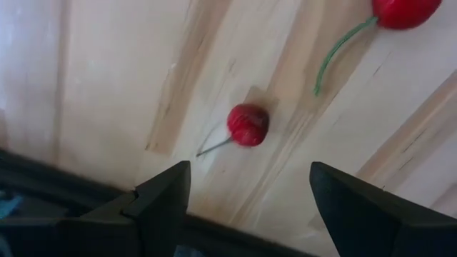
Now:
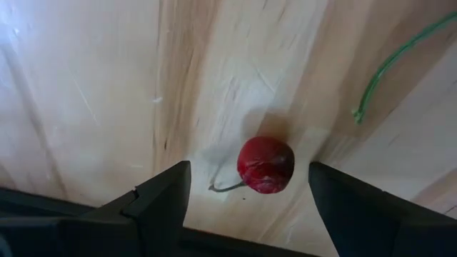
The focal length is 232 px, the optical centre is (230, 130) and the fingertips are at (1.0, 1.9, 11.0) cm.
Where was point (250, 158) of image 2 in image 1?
[237, 115]
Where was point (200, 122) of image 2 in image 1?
[201, 89]
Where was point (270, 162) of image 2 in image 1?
[251, 121]
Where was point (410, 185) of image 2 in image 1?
[354, 160]
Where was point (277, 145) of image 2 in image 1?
[258, 110]
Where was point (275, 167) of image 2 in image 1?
[255, 123]
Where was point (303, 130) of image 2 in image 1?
[277, 103]
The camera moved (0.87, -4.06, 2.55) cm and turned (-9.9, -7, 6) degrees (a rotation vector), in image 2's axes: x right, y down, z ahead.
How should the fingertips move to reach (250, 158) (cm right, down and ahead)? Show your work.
In image 1: (237, 115)
Lens distortion: small
With the camera's turn undone = (237, 115) rotated by (9.9, 7, -6) degrees = (262, 71)
Shift in y = 71 - 158 = -87 px
Pixels from centre = 71 - 130 = -59 px
Depth = (focal length * move down - pixels from centre * move ahead) / shift = (232 * (-4.06) - (-59) * 2.55) / (-87) = (-941.92 - (-150.45)) / (-87) = -791.47 / (-87) = 9.1 cm
Right of the camera = (x - centre x) * depth / focal length = (250 - 230) * 9.1 / 232 = 0.8 cm
Down from the camera = (y - centre y) * depth / focal length = (158 - 130) * 9.1 / 232 = 1.1 cm
Offset = (right, down, depth) - fingertips = (0.8, 1.1, 9.1) - (1.0, 1.9, 11.0) = (-0.2, -0.8, -1.9) cm
If I closed now, would that point be between the fingertips? maybe
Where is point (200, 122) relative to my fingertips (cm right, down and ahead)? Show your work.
In image 1: (201, 89)
Lens distortion: small
With the camera's turn undone = (201, 89) rotated by (9.9, 7, -6) degrees = (222, 48)
Shift in y = 48 - 122 = -74 px
Pixels from centre = 48 - 130 = -82 px
Depth = (focal length * move down - pixels from centre * move ahead) / shift = (232 * (-4.06) - (-82) * 2.55) / (-74) = (-941.92 - (-209.1)) / (-74) = -732.82 / (-74) = 9.9 cm
Right of the camera = (x - centre x) * depth / focal length = (200 - 230) * 9.9 / 232 = -1.3 cm
Down from the camera = (y - centre y) * depth / focal length = (122 - 130) * 9.9 / 232 = -0.3 cm
Offset = (right, down, depth) - fingertips = (-1.3, -0.3, 9.9) - (1.0, 1.9, 11.0) = (-2.3, -2.2, -1.1) cm
If I closed now, would that point be between the fingertips? no
